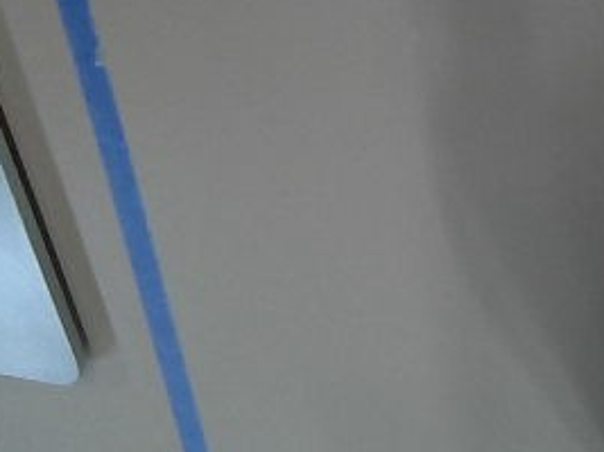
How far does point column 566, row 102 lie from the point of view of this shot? about 216 millimetres
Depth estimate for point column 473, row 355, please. about 268 millimetres
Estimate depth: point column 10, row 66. about 287 millimetres
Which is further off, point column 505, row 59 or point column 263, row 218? point column 263, row 218
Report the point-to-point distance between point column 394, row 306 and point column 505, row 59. about 81 millimetres
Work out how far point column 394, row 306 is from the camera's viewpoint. about 272 millimetres
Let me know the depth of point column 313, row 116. about 249 millimetres
